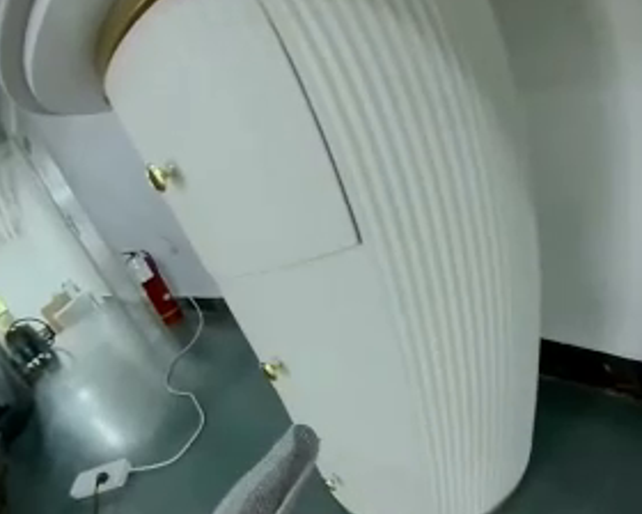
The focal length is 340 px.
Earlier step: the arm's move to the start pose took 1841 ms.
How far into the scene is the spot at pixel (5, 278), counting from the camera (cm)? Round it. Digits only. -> 305
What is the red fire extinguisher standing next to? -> The fire extinguisher is next to the pale wall.
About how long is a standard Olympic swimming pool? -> 50 metres
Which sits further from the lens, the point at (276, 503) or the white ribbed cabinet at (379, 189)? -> white ribbed cabinet
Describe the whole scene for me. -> The view is tilted and shows a large white piece of furniture with a ribbed side and round gold-coloured knobs, standing on a dark green floor. Behind it there are pale walls, a red fire extinguisher and a white cable running to a power strip. A grey, fabric-like tip pokes in at the bottom edge.
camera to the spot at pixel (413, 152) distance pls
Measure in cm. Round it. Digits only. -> 25
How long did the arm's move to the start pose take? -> The move to the start pose took 1841 ms.
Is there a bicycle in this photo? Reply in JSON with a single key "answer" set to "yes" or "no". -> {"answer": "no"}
